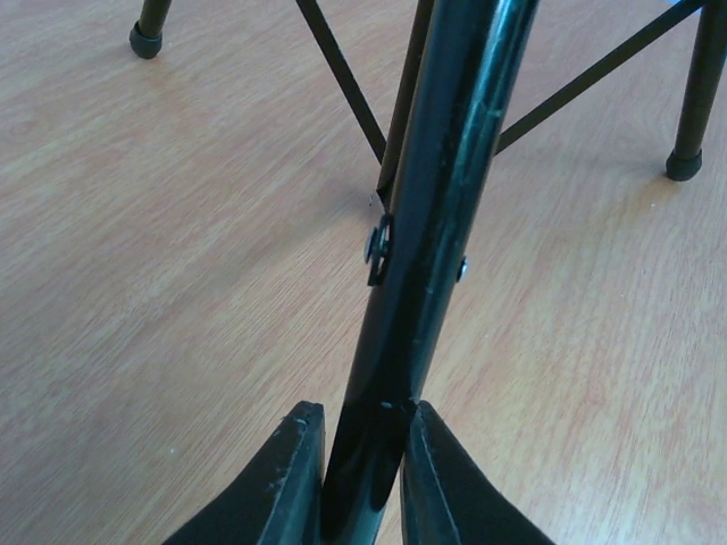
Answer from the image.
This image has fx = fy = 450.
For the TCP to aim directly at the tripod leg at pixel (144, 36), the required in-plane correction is 14.0cm left and 8.3cm up.
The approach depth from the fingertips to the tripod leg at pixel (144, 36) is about 24.1cm.
